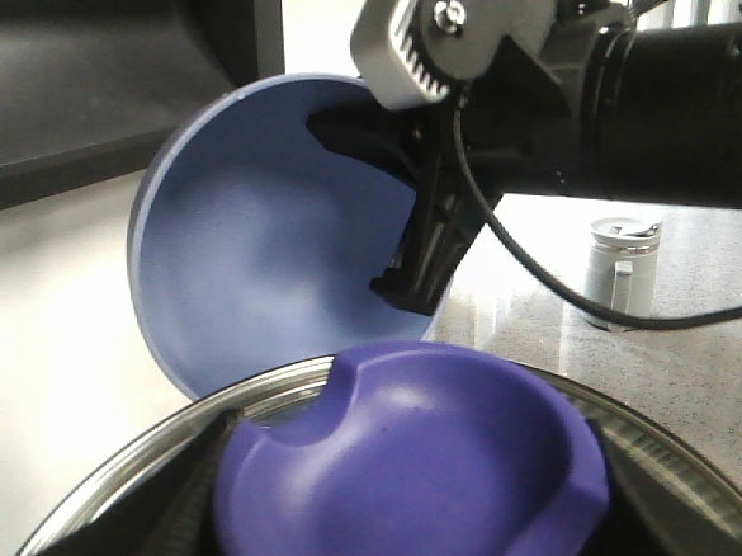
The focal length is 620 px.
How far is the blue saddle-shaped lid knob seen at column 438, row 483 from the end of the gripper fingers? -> About 0.8in
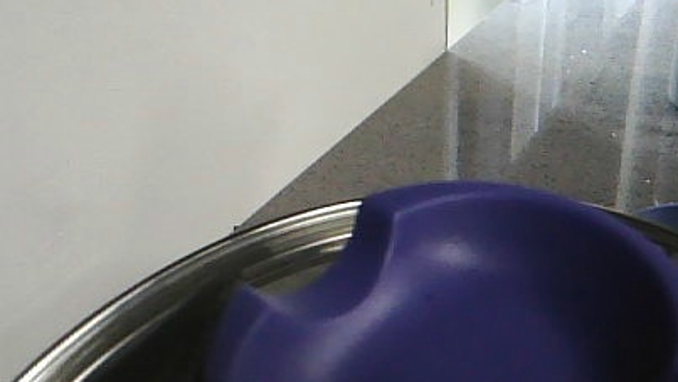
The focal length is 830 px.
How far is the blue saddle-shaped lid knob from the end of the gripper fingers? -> About 0.8in
